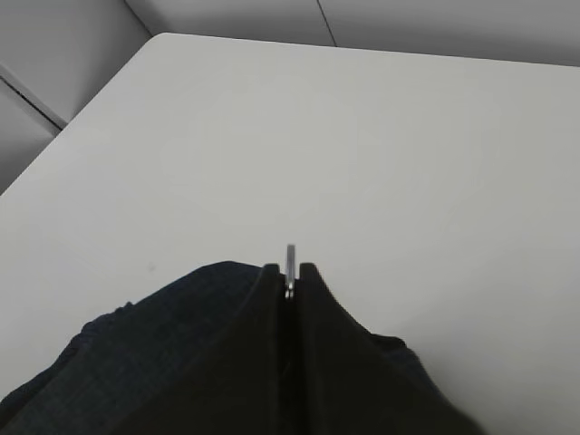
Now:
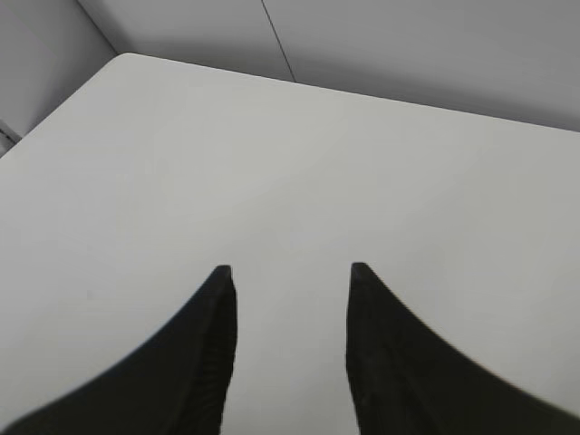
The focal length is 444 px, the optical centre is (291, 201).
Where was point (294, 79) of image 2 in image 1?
[334, 43]
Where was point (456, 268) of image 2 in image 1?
[532, 222]
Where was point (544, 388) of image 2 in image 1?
out of view
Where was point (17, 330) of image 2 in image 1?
[84, 305]
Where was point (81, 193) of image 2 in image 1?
[132, 172]
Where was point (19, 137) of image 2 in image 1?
[65, 123]
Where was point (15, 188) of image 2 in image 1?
[67, 172]
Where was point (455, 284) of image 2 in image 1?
[532, 238]
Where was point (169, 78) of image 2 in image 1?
[208, 54]
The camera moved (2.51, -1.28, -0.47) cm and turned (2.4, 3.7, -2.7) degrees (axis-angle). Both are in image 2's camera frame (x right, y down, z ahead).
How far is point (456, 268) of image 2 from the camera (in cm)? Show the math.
Same point in image 1: (532, 222)
Lens distortion: small
Corrected for the turn = (532, 222) rotated by (-2.4, -3.7, 2.7) degrees = (495, 250)
Parallax in x = 495 - 456 = 39 px
Pixels from centre = 495 - 291 = 204 px
Depth = (focal length * move right - pixels from centre * move ahead) / parallax = (444 * 2.51 - 204 * (-0.47)) / 39 = (1114.44 - (-95.88)) / 39 = 1210.32 / 39 = 31.0 cm
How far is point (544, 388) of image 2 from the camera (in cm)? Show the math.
Same point in image 1: out of view, so can't triangulate
Estimated depth ~ 25.1 cm
